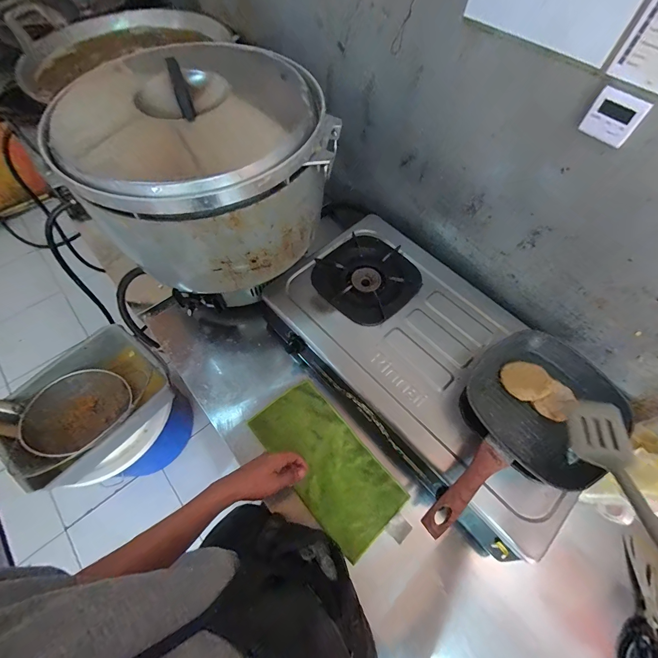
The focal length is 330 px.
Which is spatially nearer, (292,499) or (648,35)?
(648,35)

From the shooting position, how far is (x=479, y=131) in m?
0.58

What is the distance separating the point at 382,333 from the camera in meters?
0.68

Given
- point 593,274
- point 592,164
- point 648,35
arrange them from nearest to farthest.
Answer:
point 648,35 → point 592,164 → point 593,274

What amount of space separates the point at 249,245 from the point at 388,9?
0.48m

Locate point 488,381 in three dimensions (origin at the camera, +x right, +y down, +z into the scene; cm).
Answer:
(29.3, 9.6, 59.7)

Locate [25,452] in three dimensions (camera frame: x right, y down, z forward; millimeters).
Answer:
(-875, 357, 938)

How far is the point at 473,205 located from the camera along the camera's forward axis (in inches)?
25.78

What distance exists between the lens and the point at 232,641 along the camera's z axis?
218mm

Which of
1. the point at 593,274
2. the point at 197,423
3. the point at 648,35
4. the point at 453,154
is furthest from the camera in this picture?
the point at 197,423

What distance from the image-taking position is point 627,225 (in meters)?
0.48

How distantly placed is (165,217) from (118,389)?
86.8 centimetres

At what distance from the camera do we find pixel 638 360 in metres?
0.58

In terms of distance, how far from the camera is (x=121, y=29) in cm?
96.7

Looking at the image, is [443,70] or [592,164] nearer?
[592,164]

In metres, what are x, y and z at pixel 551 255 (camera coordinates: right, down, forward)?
(0.406, -0.134, 0.593)

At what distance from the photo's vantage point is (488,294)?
0.75 meters

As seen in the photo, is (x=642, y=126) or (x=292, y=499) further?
(x=292, y=499)

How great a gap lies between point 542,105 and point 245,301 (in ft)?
2.16

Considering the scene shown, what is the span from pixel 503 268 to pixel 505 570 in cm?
63.7

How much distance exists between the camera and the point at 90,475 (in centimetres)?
99.2

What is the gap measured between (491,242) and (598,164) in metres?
0.22

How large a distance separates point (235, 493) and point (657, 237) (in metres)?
0.71
